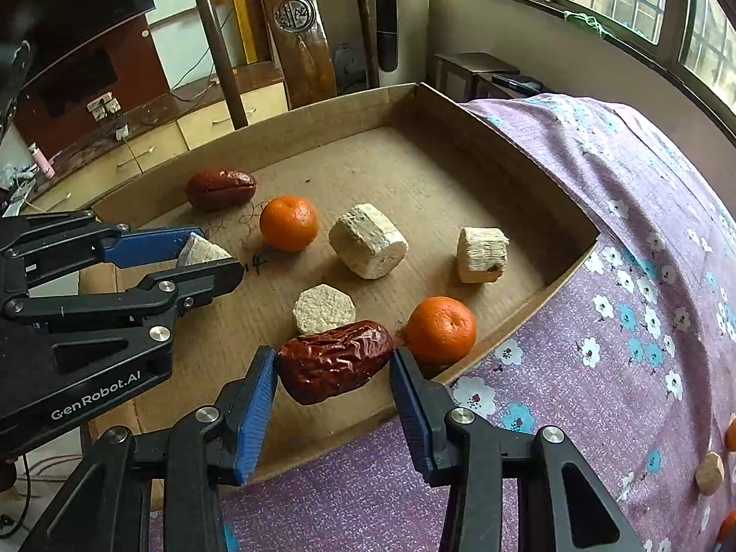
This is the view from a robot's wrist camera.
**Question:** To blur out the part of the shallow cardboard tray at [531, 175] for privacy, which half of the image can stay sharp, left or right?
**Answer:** left

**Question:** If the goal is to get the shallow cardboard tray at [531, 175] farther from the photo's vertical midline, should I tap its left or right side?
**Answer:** left

